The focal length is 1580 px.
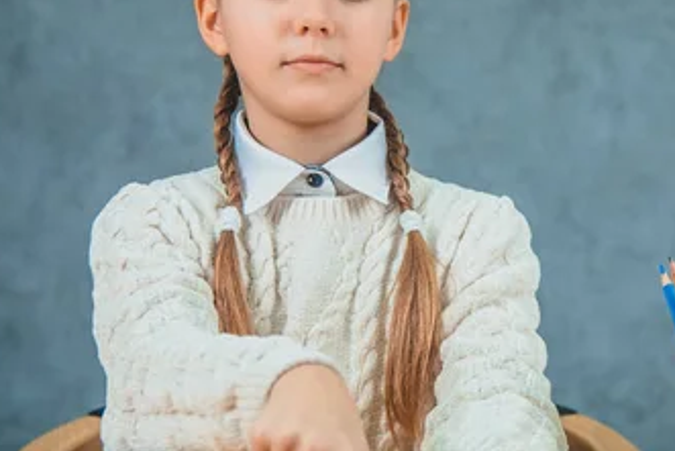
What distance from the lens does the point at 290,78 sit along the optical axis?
1.20 meters

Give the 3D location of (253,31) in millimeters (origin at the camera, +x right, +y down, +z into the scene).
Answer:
(-63, -147, 1200)

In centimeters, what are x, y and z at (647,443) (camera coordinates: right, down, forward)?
(49, 34, 247)

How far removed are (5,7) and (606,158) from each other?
0.96 metres

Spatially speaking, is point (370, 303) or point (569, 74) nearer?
point (370, 303)

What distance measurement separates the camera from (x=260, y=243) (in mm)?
1230

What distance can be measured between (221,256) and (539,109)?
53.6 inches

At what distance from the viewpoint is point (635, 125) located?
2.48 meters

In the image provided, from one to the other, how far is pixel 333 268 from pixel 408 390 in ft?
0.37

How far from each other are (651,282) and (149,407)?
1575 millimetres

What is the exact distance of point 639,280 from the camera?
248 cm

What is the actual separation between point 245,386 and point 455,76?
1.61 meters

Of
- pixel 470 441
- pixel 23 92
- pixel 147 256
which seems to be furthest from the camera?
pixel 23 92

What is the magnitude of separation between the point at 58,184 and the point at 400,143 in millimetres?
1228

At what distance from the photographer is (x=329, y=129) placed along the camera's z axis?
1.25m

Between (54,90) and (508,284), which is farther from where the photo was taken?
(54,90)

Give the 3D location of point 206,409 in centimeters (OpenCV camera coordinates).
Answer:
(-8, 11, 96)

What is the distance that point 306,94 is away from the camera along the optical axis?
1201 mm

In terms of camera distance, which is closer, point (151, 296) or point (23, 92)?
point (151, 296)

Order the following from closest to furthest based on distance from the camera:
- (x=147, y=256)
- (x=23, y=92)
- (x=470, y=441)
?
(x=470, y=441)
(x=147, y=256)
(x=23, y=92)

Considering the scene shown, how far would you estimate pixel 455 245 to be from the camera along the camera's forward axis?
1246mm

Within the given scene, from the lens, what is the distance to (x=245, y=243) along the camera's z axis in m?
1.24

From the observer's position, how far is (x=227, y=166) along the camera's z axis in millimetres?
1256
